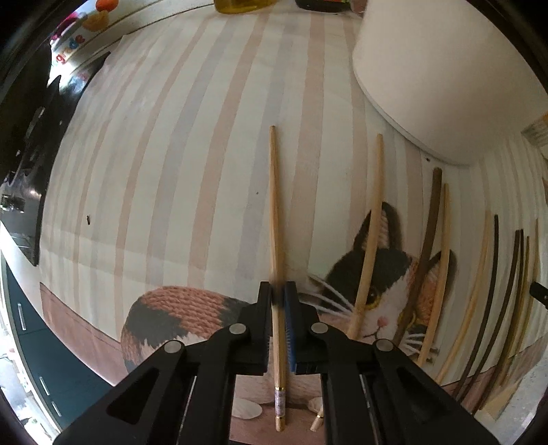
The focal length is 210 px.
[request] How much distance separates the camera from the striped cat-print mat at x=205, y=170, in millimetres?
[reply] 138 millimetres
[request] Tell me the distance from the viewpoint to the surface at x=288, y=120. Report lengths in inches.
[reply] 5.4 inches
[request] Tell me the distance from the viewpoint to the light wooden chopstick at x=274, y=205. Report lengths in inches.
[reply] 5.1 inches
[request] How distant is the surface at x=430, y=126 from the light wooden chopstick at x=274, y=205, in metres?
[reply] 0.138 metres
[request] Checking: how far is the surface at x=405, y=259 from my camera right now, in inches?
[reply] 4.9 inches
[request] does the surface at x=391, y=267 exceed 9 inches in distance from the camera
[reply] Nope
